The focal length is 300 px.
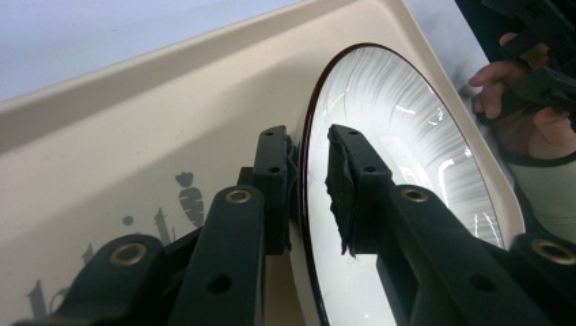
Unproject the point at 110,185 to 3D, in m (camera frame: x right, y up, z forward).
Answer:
(-0.056, -0.007, 0.093)

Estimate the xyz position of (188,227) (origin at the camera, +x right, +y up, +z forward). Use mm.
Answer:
(-35, -23, 104)

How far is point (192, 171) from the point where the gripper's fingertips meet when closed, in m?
0.04

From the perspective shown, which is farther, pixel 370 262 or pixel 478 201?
pixel 478 201

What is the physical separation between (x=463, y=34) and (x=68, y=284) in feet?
1.54

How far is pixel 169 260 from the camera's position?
0.205 feet

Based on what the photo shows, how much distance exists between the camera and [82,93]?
0.09m

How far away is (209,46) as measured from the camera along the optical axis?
0.401 ft

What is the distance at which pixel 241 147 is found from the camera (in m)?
0.13

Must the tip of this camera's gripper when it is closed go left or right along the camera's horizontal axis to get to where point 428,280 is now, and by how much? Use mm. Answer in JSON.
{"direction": "right", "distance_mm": 22}

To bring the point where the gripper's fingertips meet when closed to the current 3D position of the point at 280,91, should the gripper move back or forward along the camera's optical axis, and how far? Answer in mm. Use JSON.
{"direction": "forward", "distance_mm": 44}

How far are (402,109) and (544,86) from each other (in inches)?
4.68

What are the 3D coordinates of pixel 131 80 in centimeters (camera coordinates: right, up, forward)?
(-5.4, 2.8, 10.0)

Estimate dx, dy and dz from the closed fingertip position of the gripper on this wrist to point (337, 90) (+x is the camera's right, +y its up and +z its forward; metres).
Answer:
(0.020, 0.032, 0.040)

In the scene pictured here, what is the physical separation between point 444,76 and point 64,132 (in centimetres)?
28.6

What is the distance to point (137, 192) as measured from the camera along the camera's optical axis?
97 mm

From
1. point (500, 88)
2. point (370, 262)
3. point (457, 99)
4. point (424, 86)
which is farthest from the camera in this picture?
point (500, 88)

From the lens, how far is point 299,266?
0.08m

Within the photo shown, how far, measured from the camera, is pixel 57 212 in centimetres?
8.3

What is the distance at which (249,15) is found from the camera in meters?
0.16

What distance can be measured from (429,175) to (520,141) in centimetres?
20.7

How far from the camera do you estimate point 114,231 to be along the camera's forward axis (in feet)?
0.29

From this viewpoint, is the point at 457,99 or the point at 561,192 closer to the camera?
the point at 457,99

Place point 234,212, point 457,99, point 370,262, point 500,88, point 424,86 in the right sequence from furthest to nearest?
1. point 500,88
2. point 457,99
3. point 424,86
4. point 370,262
5. point 234,212

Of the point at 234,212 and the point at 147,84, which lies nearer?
the point at 234,212

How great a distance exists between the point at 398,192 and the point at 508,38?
306 millimetres

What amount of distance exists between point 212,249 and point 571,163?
38.0 cm
